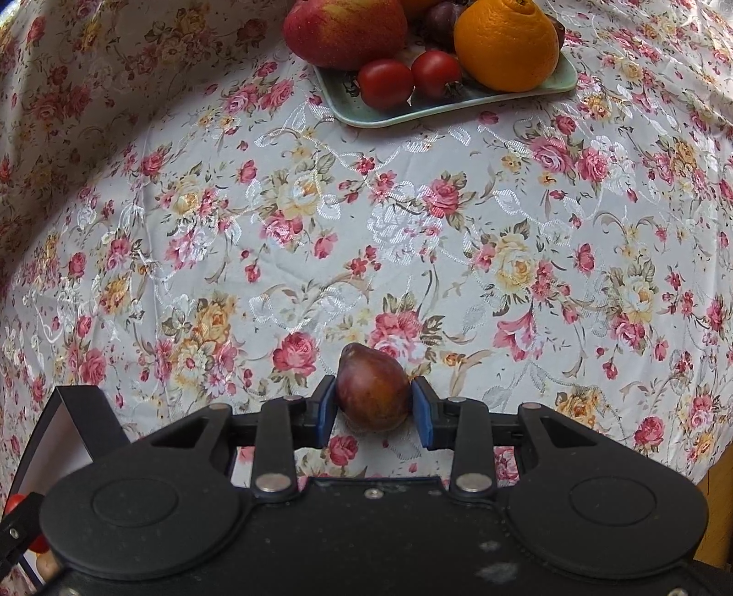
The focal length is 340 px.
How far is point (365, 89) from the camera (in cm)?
16.8
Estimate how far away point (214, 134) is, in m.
0.20
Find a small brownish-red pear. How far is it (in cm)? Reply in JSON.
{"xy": [372, 394], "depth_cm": 11.8}
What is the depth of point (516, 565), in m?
0.04
